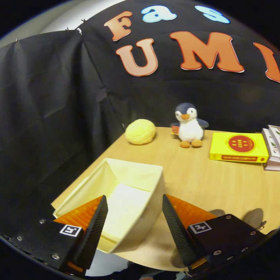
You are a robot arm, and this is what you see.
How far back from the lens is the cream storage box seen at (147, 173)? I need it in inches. 13.6 in.
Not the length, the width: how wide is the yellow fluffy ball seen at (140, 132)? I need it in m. 0.169 m.
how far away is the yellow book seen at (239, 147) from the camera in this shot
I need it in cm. 39.2 cm.
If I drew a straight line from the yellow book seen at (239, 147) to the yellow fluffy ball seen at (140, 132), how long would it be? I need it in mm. 491 mm.
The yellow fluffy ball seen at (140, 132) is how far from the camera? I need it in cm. 65.9 cm.
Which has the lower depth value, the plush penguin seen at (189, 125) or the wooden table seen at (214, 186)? The wooden table.
